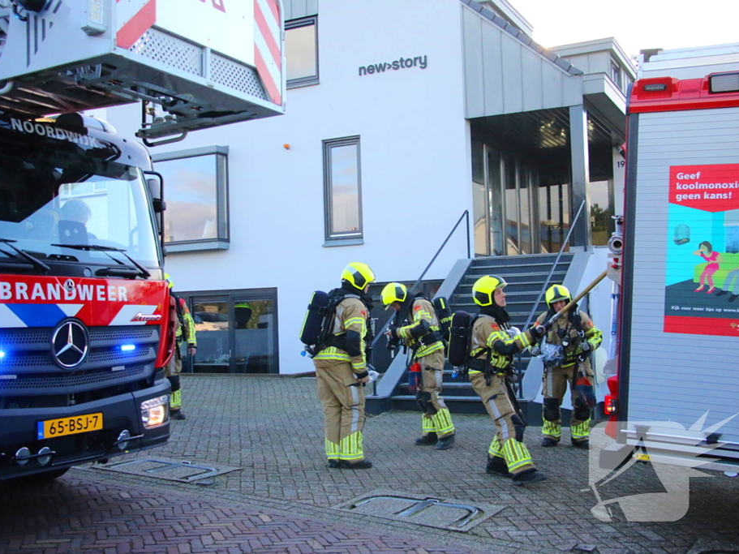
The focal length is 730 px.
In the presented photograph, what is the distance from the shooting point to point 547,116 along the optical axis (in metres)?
14.0

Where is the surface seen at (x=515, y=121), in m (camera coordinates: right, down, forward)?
(2.82, -3.01, 14.17)

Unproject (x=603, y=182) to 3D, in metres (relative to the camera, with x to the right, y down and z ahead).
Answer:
(6.19, -2.49, 19.40)

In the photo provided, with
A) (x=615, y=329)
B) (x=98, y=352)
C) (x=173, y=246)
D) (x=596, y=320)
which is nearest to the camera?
(x=98, y=352)

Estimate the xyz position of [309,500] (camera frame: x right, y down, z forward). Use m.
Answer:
(-0.51, 1.92, 6.26)

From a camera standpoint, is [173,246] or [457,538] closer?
[457,538]

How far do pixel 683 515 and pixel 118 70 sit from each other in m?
5.30

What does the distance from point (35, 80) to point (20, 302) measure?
147cm

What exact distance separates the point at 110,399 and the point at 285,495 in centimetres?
198

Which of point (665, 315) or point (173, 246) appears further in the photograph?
point (173, 246)

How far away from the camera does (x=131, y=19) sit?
4643 millimetres

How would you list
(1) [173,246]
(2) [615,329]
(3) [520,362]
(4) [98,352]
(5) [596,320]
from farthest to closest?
1. (1) [173,246]
2. (5) [596,320]
3. (3) [520,362]
4. (2) [615,329]
5. (4) [98,352]

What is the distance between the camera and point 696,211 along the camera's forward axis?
17.1 feet

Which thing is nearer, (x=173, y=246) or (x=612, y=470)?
(x=612, y=470)

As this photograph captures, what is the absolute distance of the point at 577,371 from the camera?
8.10 m

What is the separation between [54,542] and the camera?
17.0 ft

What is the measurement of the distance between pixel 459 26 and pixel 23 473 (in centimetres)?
1139

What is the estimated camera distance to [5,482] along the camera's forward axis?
699cm

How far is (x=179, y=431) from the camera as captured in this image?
30.3 ft

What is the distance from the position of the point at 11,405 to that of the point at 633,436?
426cm

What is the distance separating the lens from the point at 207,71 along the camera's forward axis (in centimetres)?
527

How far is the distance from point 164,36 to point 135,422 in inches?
108

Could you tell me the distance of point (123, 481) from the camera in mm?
7050
